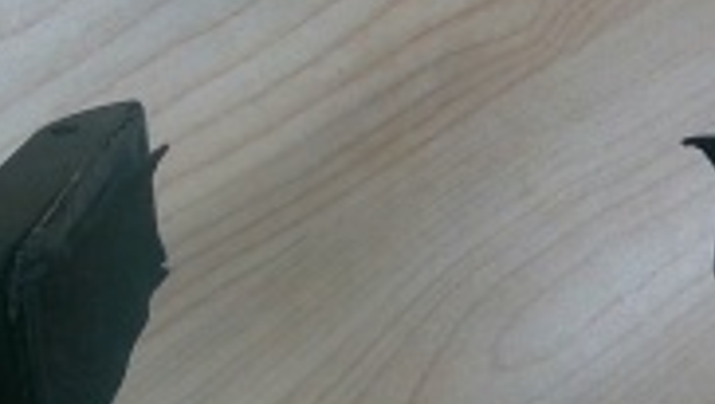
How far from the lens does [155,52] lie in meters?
0.176

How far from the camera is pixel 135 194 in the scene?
101mm

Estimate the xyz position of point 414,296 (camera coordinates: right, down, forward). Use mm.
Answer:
(12, 20, 179)

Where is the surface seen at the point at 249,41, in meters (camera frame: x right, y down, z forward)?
(-0.022, -0.034, 0.177)

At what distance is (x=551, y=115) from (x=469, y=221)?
2.9cm

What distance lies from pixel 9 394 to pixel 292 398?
0.344 ft

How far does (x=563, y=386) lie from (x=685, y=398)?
2.7 cm

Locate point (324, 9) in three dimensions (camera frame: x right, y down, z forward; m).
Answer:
(-0.007, -0.041, 0.179)

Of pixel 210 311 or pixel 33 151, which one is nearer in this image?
pixel 33 151

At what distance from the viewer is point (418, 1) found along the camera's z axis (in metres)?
0.180

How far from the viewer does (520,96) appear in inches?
7.15

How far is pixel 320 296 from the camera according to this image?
17.7cm

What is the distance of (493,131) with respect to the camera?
0.181m

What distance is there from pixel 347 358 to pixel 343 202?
32 millimetres

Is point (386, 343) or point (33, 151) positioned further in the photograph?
point (386, 343)

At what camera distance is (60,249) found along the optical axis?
3.15 inches

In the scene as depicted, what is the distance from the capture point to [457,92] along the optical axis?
18.1cm

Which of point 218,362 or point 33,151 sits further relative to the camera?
point 218,362

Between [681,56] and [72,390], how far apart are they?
150 mm

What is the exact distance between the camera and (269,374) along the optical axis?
0.578 ft

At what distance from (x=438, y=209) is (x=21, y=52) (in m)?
0.091
